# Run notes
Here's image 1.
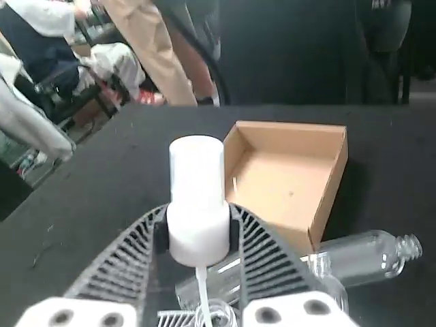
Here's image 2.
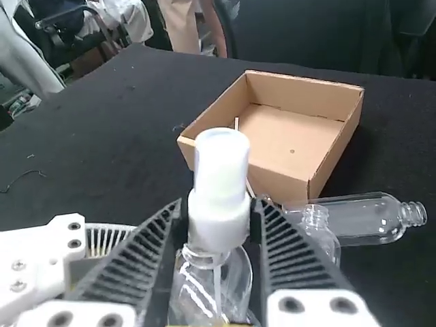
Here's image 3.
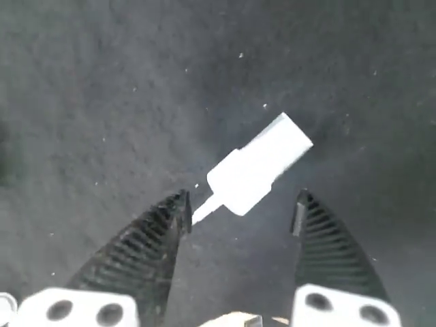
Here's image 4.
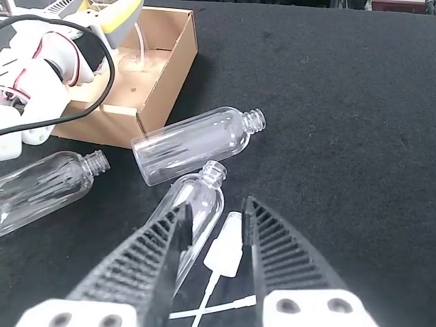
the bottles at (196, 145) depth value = 24 cm
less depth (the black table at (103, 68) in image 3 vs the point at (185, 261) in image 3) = the black table at (103, 68) in image 3
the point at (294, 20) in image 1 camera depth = 56 cm
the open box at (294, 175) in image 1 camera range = 40 cm
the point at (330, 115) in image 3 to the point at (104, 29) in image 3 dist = 10 cm
